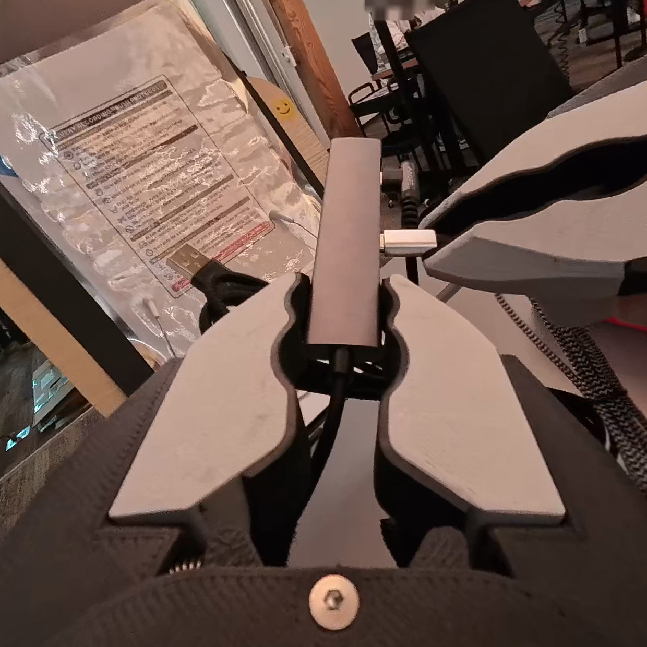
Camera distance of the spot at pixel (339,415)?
approximately 0.116 m
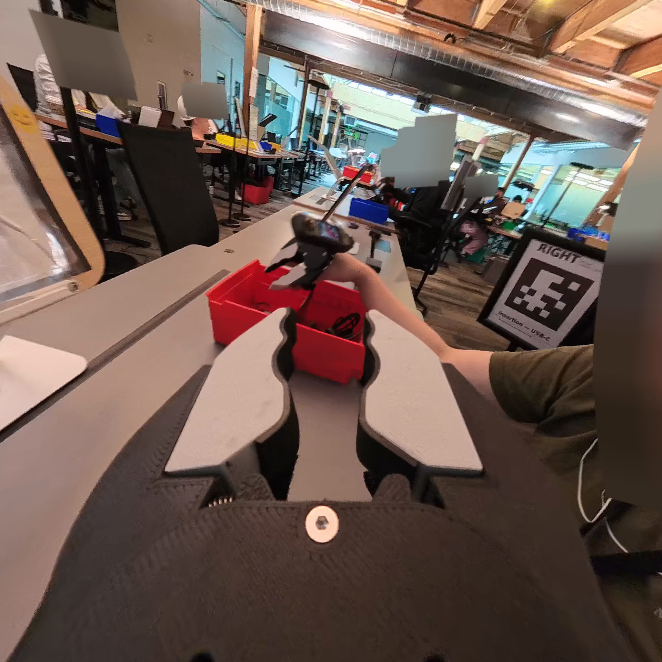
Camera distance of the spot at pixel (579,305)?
approximately 0.699 m
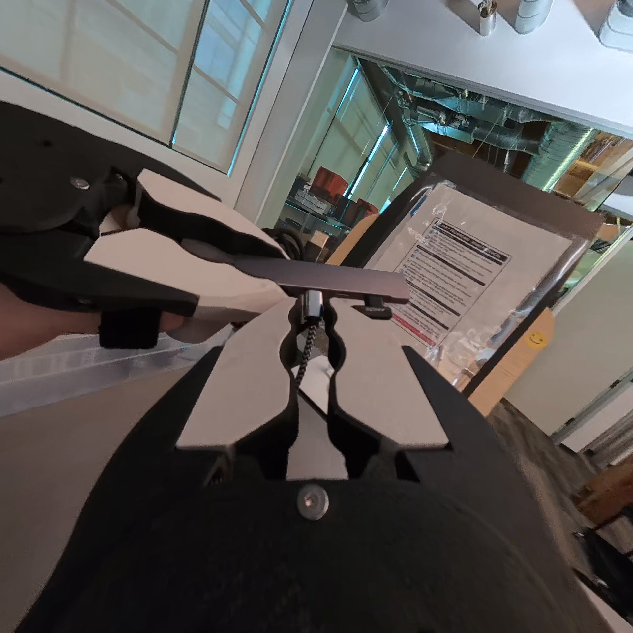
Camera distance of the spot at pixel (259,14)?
approximately 2.488 m
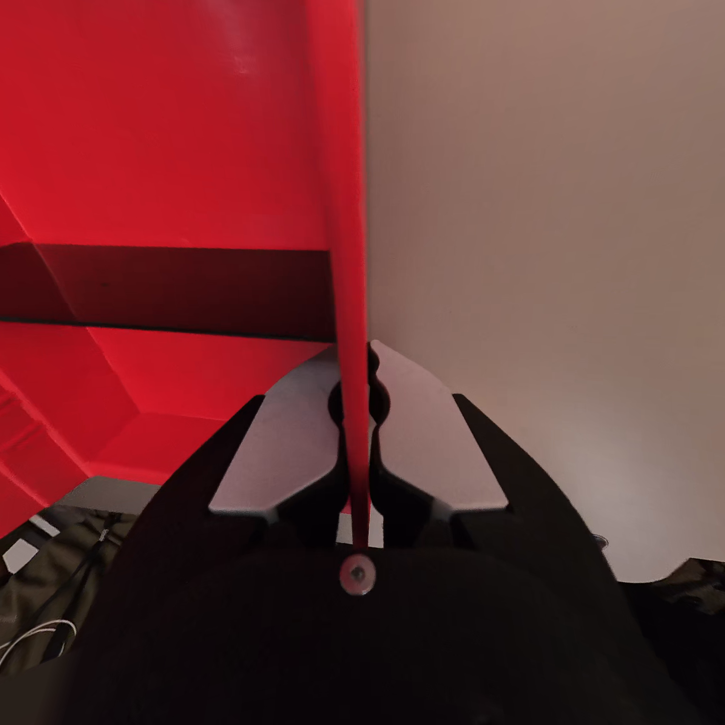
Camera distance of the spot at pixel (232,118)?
approximately 0.115 m
